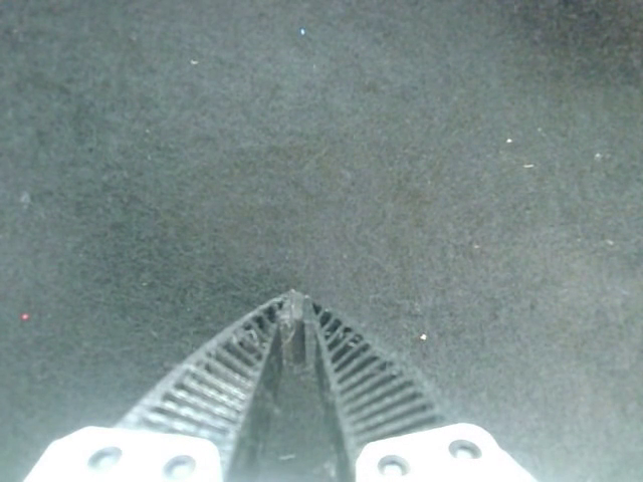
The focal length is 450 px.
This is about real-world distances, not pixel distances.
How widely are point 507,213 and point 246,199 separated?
0.105 metres

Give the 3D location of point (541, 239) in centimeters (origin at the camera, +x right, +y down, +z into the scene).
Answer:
(8.2, -0.1, 18.3)

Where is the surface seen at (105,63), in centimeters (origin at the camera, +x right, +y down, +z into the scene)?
(-9.1, -7.0, 17.9)

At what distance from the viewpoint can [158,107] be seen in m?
0.178

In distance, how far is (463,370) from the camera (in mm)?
178

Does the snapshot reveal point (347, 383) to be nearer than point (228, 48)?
Yes

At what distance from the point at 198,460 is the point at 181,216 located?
0.118 meters

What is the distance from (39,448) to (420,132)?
18.3 centimetres

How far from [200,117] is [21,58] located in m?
0.074

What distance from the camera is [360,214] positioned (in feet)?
0.595

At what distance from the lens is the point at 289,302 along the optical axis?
5.06 inches

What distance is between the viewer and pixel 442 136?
0.187m

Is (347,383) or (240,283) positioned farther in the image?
(240,283)

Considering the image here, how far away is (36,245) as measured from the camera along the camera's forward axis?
168 mm

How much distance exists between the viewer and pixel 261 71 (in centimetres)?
18.0

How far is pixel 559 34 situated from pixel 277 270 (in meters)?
0.147

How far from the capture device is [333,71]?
0.182m

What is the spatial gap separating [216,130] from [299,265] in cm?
6.2

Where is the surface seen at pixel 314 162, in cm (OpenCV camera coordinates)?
(-0.9, -3.2, 18.1)

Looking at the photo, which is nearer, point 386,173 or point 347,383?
point 347,383

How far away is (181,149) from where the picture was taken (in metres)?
0.177
